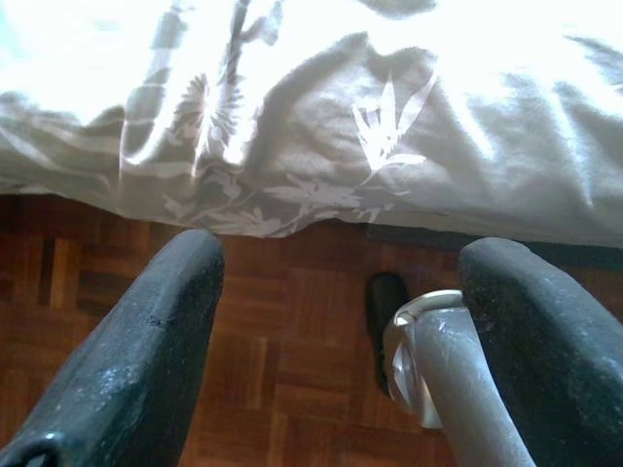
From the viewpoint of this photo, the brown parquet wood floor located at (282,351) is 710 mm away.
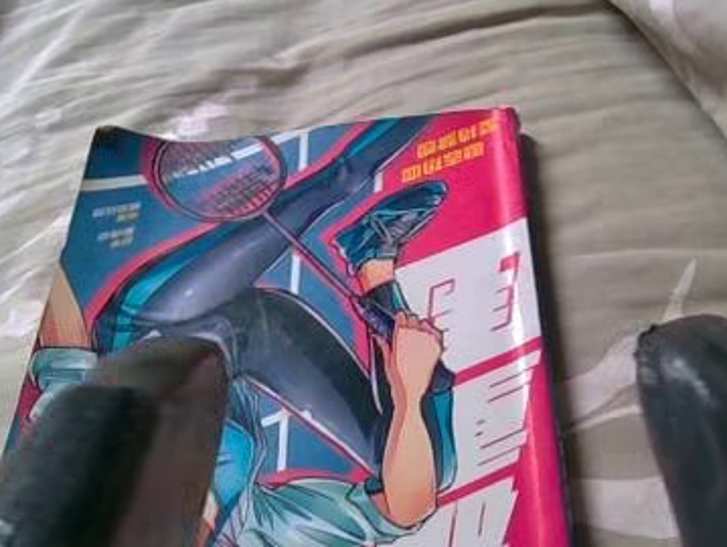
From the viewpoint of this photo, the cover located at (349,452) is 211 mm away.
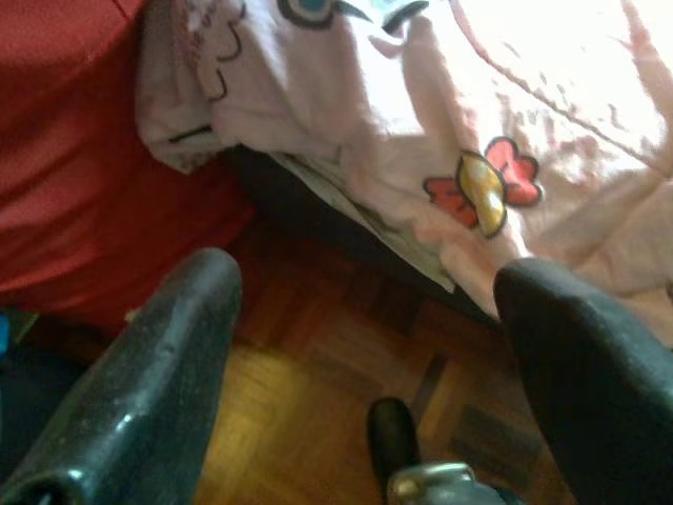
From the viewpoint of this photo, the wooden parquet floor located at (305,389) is 672 mm away.
